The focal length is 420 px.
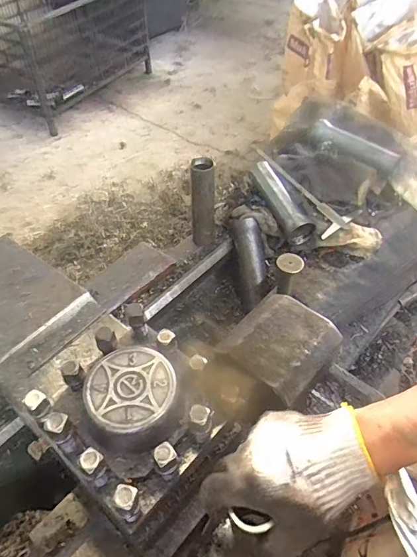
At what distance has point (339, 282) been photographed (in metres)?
0.759

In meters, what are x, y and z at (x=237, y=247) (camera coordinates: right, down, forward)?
(0.056, -0.060, 0.829)

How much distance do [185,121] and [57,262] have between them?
1.290 meters

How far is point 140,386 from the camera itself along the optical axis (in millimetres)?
381

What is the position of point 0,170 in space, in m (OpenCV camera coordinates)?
(-1.142, -0.595, 2.336)

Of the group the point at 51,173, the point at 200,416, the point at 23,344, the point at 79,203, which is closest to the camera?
the point at 200,416

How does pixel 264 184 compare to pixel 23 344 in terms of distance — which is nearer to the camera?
pixel 23 344

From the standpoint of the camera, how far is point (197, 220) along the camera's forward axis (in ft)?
2.647

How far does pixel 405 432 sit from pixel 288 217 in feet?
1.678

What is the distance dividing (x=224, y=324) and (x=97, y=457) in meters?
0.508

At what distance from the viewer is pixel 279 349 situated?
54.2 cm

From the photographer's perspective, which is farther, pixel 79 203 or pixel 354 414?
pixel 79 203

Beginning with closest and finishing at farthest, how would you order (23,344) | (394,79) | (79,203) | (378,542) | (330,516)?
(330,516), (23,344), (378,542), (394,79), (79,203)

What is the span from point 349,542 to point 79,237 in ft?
4.719

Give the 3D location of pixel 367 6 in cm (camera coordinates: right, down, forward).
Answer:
(66.9, -113.9, 178.4)

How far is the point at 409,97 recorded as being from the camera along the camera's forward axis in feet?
5.638

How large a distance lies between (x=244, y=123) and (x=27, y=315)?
2308mm

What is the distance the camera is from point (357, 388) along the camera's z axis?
24.10 inches

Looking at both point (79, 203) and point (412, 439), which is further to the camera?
point (79, 203)

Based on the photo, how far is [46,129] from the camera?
2499 mm

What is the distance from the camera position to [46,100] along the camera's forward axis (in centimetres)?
243.6

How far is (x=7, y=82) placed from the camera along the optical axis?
7.952ft

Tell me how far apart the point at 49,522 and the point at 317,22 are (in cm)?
196.6
